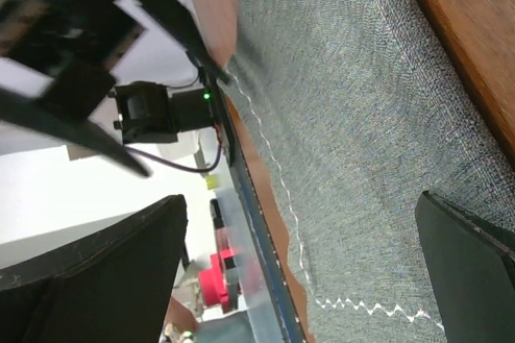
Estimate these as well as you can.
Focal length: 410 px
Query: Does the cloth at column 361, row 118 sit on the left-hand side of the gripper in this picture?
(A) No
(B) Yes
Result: A
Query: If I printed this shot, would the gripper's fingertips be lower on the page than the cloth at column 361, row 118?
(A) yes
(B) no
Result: A
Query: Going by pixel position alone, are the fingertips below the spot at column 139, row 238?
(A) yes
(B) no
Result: B
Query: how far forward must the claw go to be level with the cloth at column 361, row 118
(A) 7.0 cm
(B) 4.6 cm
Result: B
